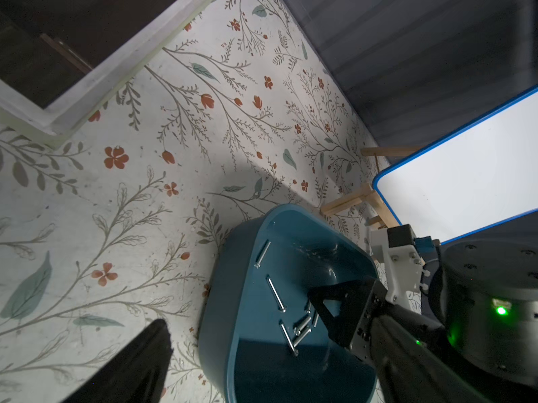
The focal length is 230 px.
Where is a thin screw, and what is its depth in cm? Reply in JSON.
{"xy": [281, 307], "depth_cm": 25.6}
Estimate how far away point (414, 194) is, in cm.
30.9
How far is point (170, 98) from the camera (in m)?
0.201
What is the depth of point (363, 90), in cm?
49.0
